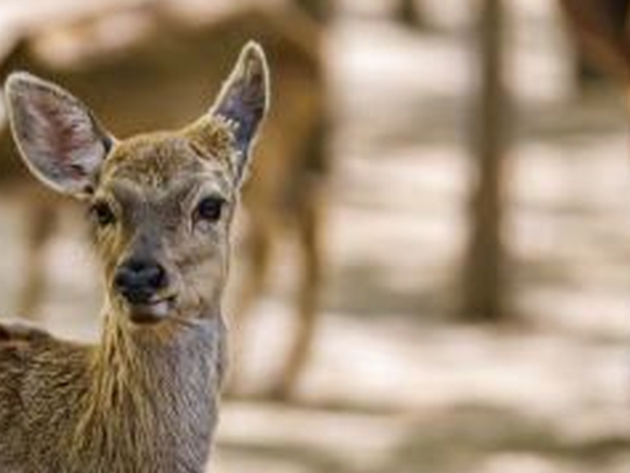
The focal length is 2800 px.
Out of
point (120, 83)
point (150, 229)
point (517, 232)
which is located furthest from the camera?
point (517, 232)

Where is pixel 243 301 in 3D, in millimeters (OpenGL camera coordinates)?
(-379, -344, -14827)

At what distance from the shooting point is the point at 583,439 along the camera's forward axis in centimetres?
1268

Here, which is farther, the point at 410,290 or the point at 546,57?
the point at 546,57

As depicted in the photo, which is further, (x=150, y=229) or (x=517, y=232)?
(x=517, y=232)

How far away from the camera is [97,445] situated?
6.63m

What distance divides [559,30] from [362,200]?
24.9 feet

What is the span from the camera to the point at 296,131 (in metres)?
14.7

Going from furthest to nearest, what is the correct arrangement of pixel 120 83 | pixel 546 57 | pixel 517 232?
pixel 546 57 > pixel 517 232 > pixel 120 83

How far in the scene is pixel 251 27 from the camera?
1478 centimetres

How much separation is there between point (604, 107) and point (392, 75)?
79.0 inches

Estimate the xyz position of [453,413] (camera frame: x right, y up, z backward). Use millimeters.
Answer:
(664, -850, -13524)

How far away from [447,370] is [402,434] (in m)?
1.52

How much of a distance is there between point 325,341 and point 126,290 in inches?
357

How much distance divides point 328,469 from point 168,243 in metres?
6.09

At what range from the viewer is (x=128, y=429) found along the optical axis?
6600 millimetres

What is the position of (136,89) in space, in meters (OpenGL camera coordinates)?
(-0.91, 0.75, -14.29)

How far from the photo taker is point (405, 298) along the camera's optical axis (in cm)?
1647

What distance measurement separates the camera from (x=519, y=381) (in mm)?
14206

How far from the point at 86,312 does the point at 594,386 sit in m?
3.14

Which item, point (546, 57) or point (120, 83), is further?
point (546, 57)

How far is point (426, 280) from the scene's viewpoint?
16.9 meters

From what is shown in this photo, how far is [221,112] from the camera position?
694 centimetres
